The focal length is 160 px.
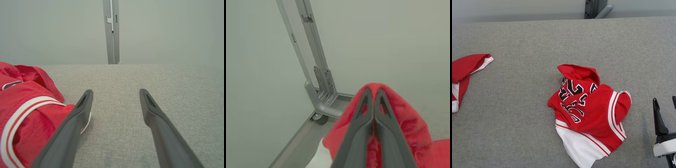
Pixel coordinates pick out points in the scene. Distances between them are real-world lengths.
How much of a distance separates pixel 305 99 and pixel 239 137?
0.303 m

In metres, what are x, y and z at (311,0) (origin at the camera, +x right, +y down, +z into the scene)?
(-0.109, -0.349, 0.704)

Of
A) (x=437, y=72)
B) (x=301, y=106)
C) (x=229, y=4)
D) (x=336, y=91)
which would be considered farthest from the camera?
(x=336, y=91)

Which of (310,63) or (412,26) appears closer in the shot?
(412,26)

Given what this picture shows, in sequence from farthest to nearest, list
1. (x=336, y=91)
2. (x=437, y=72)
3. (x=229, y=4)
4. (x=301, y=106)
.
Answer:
(x=336, y=91) > (x=301, y=106) > (x=437, y=72) > (x=229, y=4)

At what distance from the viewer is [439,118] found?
12.67 inches

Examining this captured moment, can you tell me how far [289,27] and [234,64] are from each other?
253 millimetres

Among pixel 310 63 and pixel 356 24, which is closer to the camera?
pixel 356 24

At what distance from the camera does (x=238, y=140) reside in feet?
1.829

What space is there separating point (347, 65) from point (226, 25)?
476 mm

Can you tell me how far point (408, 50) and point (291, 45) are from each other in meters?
0.472

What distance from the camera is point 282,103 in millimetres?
692

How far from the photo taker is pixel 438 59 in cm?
57.3

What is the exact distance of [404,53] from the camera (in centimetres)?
62.9

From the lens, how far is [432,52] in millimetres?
572

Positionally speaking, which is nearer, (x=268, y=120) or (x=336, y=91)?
(x=268, y=120)

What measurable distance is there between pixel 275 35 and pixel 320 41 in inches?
8.82

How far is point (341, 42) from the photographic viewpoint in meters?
0.749

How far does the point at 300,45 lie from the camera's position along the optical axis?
0.807 metres

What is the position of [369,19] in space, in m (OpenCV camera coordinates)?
(0.124, -0.252, 0.624)

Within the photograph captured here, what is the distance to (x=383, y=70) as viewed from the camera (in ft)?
2.366

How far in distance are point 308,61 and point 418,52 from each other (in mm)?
540

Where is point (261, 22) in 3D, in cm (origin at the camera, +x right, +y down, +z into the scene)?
(-25.0, -20.4, 58.6)
